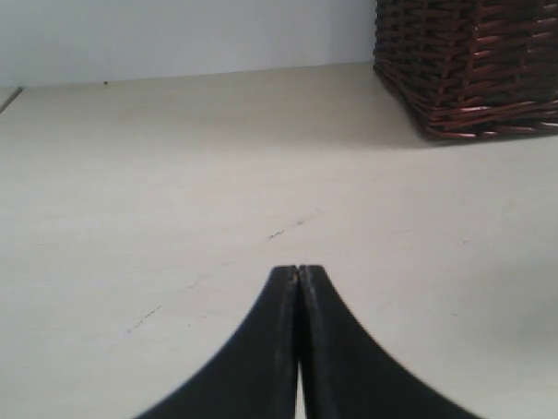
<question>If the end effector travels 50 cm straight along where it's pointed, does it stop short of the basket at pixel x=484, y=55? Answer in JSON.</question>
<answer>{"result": false}</answer>
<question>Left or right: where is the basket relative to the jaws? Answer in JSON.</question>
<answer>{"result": "right"}</answer>
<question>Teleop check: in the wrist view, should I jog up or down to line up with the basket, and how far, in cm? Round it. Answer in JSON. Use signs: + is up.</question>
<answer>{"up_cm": 3}</answer>
